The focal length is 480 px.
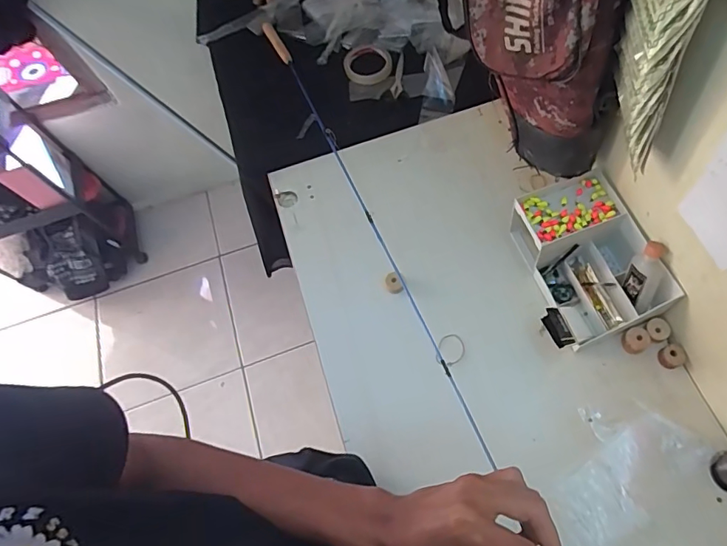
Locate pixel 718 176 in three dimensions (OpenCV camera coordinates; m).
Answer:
(0.360, -0.098, 0.431)

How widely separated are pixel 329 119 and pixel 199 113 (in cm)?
55.2

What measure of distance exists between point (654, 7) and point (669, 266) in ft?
1.18

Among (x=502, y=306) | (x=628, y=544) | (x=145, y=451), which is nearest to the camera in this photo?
(x=145, y=451)

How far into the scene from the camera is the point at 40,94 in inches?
52.42

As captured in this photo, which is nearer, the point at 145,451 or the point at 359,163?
the point at 145,451

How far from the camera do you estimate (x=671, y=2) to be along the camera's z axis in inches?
14.43

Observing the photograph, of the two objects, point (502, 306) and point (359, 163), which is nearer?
point (502, 306)

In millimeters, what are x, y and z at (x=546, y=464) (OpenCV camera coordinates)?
(250, 258, 622)

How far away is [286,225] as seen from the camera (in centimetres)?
87.9

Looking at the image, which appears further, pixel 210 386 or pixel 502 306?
pixel 210 386

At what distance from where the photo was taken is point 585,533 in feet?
1.90

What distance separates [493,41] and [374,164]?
36.1 centimetres

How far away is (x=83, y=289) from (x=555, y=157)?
56.63 inches

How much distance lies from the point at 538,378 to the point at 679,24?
47.8 centimetres

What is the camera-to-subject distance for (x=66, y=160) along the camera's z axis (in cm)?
144.1

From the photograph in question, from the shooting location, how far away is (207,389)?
146.2 centimetres

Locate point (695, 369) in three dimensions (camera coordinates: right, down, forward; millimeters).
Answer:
(471, 136, 613)

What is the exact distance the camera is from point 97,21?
3.710 feet

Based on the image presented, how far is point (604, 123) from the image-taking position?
1.940 ft

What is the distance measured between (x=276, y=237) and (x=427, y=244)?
1.337 ft

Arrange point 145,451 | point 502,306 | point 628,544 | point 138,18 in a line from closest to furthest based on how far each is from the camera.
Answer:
point 145,451 → point 628,544 → point 502,306 → point 138,18

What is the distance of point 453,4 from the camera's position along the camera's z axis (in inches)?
37.44
